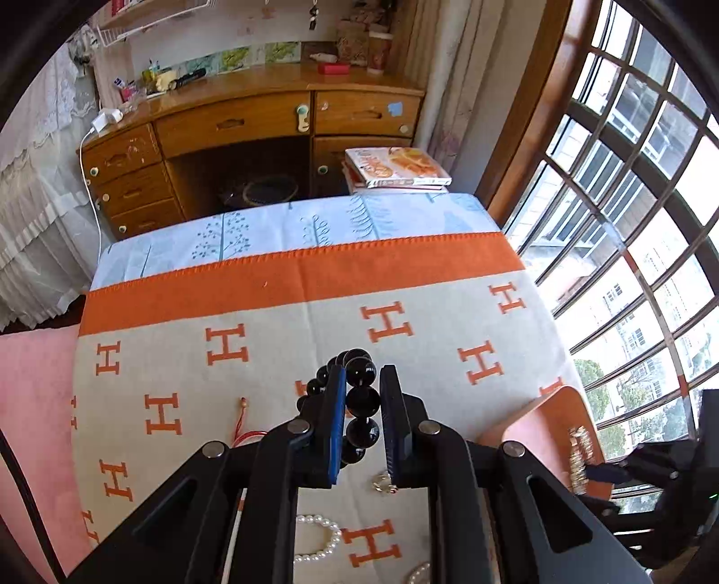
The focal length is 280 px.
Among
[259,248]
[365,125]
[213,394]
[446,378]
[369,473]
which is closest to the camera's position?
[369,473]

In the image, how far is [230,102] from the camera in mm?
565

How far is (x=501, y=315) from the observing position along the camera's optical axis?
12.47 inches

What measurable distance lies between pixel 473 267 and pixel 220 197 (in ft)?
3.515

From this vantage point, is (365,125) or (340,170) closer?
(365,125)

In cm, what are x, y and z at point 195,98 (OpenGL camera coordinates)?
(-48.0, 61.0, -53.6)

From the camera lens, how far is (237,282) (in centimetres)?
30.3

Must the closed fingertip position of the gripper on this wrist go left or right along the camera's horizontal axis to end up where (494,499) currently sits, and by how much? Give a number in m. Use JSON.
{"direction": "right", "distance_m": 0.037}

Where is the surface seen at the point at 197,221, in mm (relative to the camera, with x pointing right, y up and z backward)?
(-242, 126, -353)

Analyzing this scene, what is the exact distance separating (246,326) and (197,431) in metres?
0.122

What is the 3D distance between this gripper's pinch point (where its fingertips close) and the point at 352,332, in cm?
15.6

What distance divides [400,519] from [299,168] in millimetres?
1122

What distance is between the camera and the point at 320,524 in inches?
7.29

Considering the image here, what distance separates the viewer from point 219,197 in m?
1.008

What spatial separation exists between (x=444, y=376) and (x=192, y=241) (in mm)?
368

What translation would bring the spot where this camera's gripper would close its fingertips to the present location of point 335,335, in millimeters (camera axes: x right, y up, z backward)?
(-23, 3, -152)

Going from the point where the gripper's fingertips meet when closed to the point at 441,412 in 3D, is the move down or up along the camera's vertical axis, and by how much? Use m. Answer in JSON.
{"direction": "down", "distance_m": 0.071}

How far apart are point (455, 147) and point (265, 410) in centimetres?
94.7

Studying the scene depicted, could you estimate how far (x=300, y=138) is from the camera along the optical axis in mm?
766

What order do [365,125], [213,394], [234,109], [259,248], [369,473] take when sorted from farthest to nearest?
1. [365,125]
2. [234,109]
3. [259,248]
4. [213,394]
5. [369,473]

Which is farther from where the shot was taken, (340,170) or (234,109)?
(340,170)

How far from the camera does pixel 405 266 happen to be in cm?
33.9

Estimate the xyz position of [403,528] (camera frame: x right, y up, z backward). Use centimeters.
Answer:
(4.2, -20.3, -18.8)

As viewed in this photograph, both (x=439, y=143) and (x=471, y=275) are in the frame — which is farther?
(x=439, y=143)

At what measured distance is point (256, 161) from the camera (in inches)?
34.91

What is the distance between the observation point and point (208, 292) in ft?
0.960

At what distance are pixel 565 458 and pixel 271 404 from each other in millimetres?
338
